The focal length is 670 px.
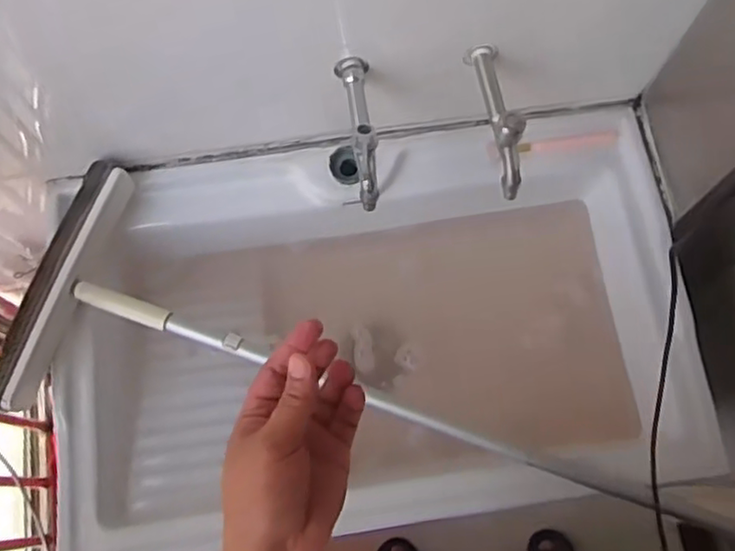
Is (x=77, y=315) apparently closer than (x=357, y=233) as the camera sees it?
Yes

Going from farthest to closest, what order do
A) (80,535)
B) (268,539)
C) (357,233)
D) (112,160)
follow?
(357,233) → (112,160) → (80,535) → (268,539)

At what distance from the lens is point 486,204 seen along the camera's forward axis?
0.988 metres

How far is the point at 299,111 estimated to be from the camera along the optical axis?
0.889 meters

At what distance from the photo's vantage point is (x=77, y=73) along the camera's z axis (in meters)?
0.889

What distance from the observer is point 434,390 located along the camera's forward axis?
975 millimetres

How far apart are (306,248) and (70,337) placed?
0.344 meters

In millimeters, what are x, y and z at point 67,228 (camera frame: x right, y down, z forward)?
(-388, -60, 870)

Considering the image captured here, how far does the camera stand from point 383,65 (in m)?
0.832

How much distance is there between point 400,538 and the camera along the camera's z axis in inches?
61.10

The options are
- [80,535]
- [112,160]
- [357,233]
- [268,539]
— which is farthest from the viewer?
[357,233]

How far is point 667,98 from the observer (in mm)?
904

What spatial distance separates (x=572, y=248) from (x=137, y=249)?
0.636 meters

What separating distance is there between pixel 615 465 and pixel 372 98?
1.821ft

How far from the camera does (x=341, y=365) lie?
1.565ft

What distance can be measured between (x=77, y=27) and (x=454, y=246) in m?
0.584

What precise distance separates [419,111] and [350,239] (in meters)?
0.219

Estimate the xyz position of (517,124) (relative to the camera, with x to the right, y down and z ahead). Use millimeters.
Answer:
(159, -159, 710)

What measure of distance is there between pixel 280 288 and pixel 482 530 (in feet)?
2.888

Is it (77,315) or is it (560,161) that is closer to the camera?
(77,315)

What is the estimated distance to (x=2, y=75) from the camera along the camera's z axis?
4.394 feet

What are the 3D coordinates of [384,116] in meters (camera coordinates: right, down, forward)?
(0.023, -0.206, 0.869)

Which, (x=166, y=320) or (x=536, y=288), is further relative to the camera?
(x=536, y=288)
